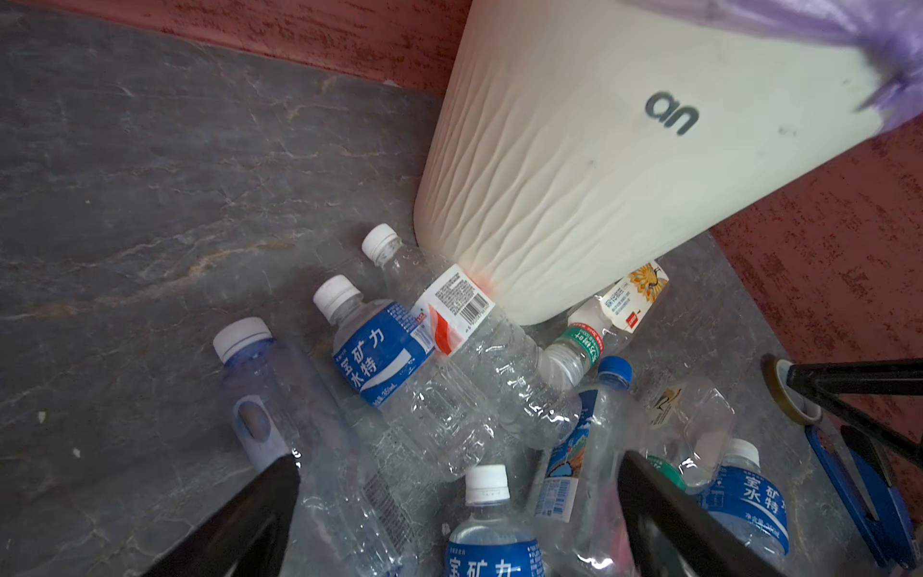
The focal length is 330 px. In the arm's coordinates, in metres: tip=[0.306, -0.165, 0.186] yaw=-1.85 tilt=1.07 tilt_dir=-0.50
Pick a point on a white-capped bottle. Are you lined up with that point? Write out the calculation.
White-capped bottle: pixel (428, 399)
Going straight down, the gripper lands at: (376, 490)
Offset right in the picture ~ 0.028 m
Offset up in the picture ~ 0.051 m
Picture right, in the arm's axes = (cos(yaw), sin(yaw)) = (cos(-1.85), sin(-1.85)) = (-0.276, -0.961)
Picture up, in the arm's axes = (-sin(yaw), cos(yaw)) = (0.961, -0.276)
Move = offset right * picture right + offset up * picture up = 0.028 * (-0.276, -0.961) + 0.051 * (0.961, -0.276) = (0.041, -0.041) m
Target = tip + move = (0.306, -0.165) + (0.041, -0.041) = (0.347, -0.206) m
Length of the move = sqrt(0.041**2 + (-0.041)**2) = 0.058 m
Lined up (within 0.02 m)? 0.058 >= 0.02, so no
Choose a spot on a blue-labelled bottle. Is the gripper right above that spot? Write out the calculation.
Blue-labelled bottle: pixel (492, 547)
Going straight down, the gripper lands at: (376, 490)
Offset right in the picture ~ 0.072 m
Offset up in the picture ~ -0.028 m
Picture right, in the arm's axes = (cos(yaw), sin(yaw)) = (cos(-1.85), sin(-1.85)) = (-0.276, -0.961)
Picture up, in the arm's axes = (-sin(yaw), cos(yaw)) = (0.961, -0.276)
Move = offset right * picture right + offset up * picture up = 0.072 * (-0.276, -0.961) + (-0.028) * (0.961, -0.276) = (-0.047, -0.061) m
Target = tip + move = (0.306, -0.165) + (-0.047, -0.061) = (0.259, -0.226) m
Length of the move = sqrt((-0.047)**2 + (-0.061)**2) = 0.077 m
Lined up (within 0.02 m)? 0.077 >= 0.02, so no
